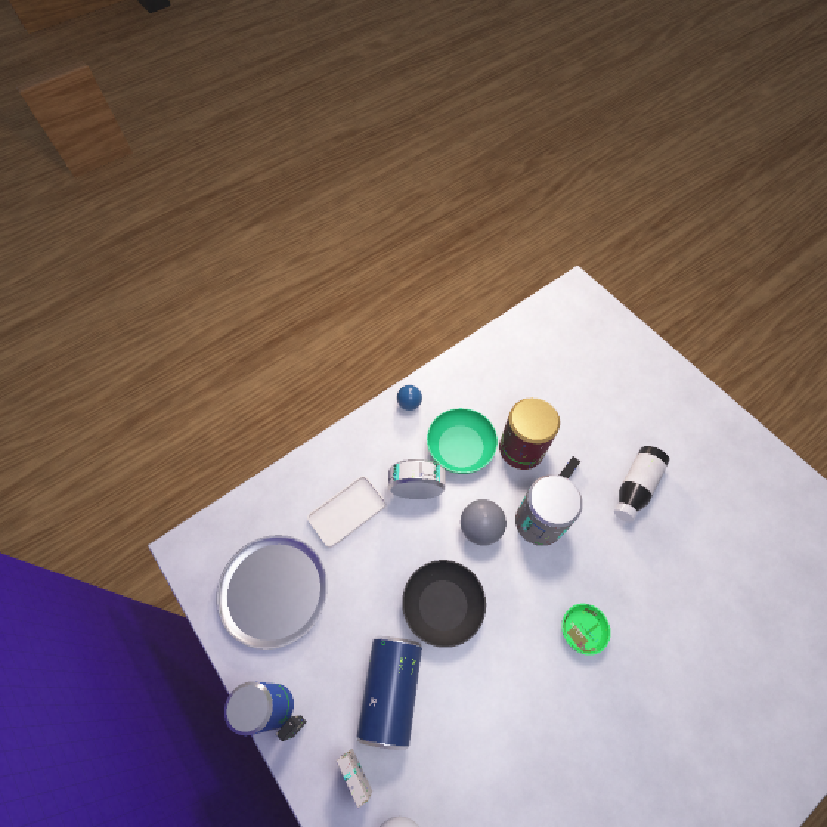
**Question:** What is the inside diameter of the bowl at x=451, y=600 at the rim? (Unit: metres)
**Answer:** 0.111

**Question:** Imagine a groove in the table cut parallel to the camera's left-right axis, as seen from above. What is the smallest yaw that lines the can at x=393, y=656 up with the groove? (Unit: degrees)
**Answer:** 82

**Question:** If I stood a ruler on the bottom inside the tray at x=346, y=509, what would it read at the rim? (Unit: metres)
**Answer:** 0.008

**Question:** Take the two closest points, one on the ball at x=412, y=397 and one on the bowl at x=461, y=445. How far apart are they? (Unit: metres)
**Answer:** 0.039

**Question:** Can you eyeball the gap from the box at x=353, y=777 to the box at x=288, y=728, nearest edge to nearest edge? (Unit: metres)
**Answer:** 0.061

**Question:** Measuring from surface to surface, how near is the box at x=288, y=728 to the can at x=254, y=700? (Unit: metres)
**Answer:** 0.007

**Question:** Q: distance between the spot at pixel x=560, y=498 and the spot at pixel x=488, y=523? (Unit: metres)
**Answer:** 0.106

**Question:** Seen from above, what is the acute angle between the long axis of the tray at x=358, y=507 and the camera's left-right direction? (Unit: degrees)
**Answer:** 39

